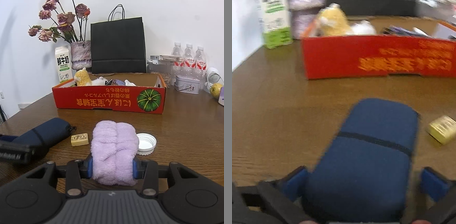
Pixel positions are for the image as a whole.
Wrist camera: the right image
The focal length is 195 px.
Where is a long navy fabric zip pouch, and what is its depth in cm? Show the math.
Position in the image: (372, 150)
Edges: (322, 155), (410, 170)
Apparent size = sqrt((410 - 322)^2 + (170 - 155)^2) = 89 px
Physical size ≈ 6.8 cm
Distance = focal length * physical size / apparent size = 195 * 6.8 / 89 = 14.9 cm
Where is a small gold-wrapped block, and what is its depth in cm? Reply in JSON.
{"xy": [444, 129], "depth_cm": 19.2}
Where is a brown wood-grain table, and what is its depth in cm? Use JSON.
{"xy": [249, 109], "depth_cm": 23.8}
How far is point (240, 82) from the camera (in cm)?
30.6
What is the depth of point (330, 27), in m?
0.340
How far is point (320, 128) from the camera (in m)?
0.210
